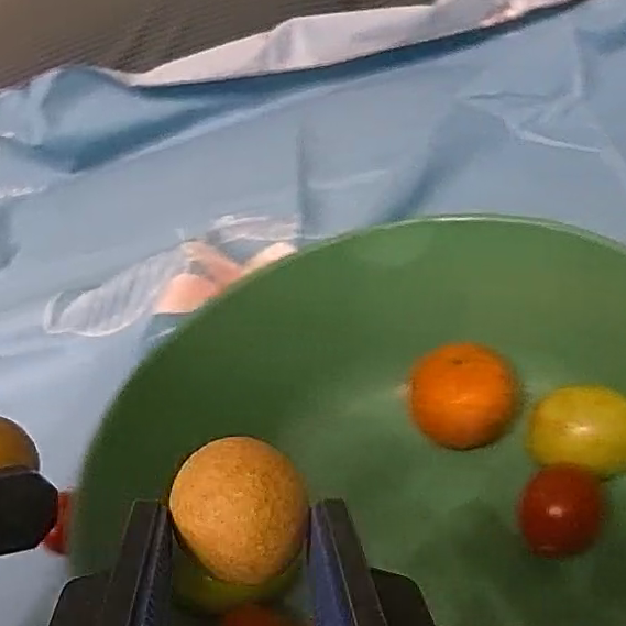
### Towing the yellow-green fruit at [240, 506] and the red tomato at [563, 496] away from the lens together, is the red tomato at [563, 496] the trailing one?
(A) yes
(B) no
(B)

### Stretching a string straight from the camera to each, which of the yellow-green fruit at [240, 506] or the red tomato at [563, 496] needs less string?
(A) the yellow-green fruit
(B) the red tomato
(A)

### An arrow drawn on the photo from the yellow-green fruit at [240, 506] to the red tomato at [563, 496] points which way horizontally, left or right?
(A) left
(B) right
(B)

### In a mirrored, selfie-style preview of this shot, which way from the red tomato at [563, 496] is the yellow-green fruit at [240, 506]: right or left?
(A) right
(B) left
(A)

